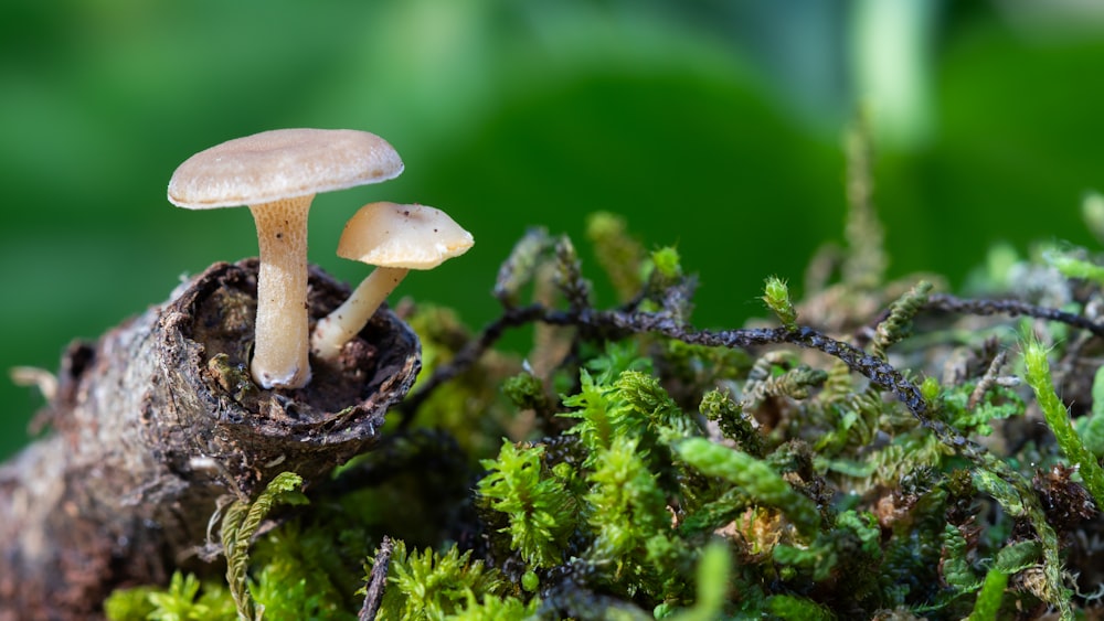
the mushroom seen at (283,220) z-depth (inches): 4
pixel (862,491) camera depth (inches): 4
the mushroom stem seen at (283,293) distance from viewpoint (inches): 4
